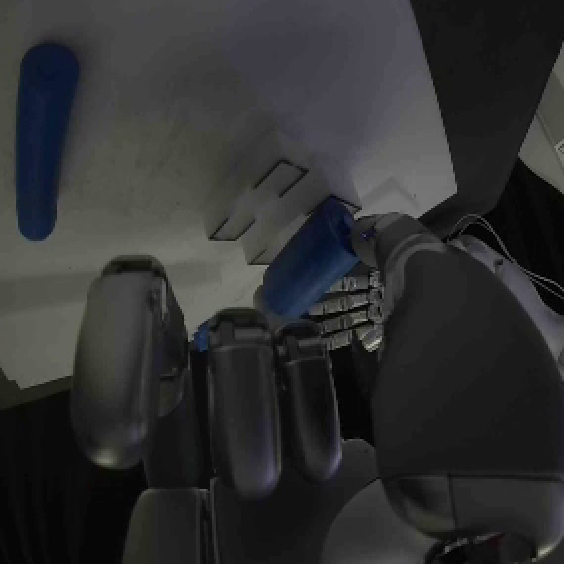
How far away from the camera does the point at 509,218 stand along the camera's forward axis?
942 millimetres

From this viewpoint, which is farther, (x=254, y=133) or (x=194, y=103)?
(x=254, y=133)

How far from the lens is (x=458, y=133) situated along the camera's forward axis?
0.151 m

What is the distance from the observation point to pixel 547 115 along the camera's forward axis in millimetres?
809

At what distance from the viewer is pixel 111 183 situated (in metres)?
0.090

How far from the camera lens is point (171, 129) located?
84 mm

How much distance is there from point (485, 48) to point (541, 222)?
4.416 feet

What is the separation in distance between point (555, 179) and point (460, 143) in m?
1.428

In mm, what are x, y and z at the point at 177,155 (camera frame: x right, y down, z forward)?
(-41, -38, 95)

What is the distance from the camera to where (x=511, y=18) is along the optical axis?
0.069 metres

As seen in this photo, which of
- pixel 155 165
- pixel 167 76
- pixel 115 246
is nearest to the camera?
pixel 167 76

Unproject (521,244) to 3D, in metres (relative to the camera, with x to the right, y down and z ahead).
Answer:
(1.096, -0.151, 0.890)

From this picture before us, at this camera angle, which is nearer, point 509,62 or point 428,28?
point 428,28

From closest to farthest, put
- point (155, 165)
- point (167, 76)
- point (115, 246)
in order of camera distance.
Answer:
point (167, 76), point (155, 165), point (115, 246)

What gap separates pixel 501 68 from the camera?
98mm

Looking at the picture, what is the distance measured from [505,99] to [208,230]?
209 mm

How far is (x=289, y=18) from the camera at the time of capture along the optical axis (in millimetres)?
64

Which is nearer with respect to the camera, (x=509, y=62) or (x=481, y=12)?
(x=481, y=12)

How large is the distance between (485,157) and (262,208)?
24.3cm

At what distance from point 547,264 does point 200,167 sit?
4.704 feet

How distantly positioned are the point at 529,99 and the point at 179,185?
0.252m

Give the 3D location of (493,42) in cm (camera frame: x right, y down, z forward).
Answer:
(9.8, -9.9, 8.2)

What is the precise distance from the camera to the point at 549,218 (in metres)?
0.828
